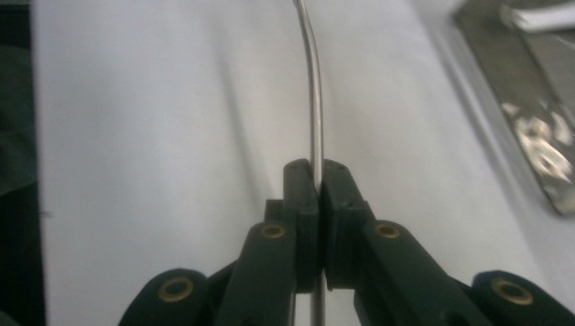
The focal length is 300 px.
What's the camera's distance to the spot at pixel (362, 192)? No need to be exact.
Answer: 15 cm
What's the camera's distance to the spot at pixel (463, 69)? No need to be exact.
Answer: 19 cm
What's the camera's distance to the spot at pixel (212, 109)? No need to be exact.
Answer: 15 cm
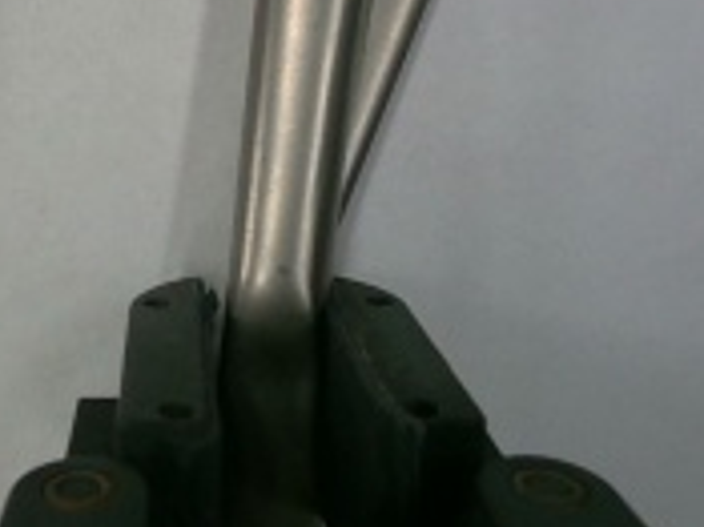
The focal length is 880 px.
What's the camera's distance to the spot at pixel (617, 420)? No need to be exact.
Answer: 12 cm
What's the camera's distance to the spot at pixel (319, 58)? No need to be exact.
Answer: 9 cm
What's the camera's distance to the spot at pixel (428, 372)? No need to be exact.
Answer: 8 cm
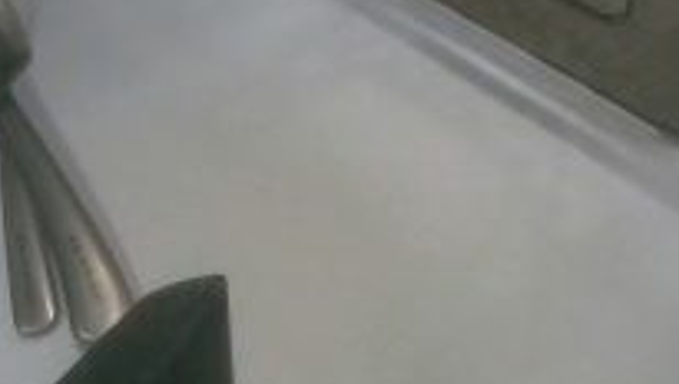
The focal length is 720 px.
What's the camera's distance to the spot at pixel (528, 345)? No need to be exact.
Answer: 19 cm
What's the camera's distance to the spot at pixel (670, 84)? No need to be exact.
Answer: 22 cm
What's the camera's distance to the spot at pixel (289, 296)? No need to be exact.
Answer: 21 cm
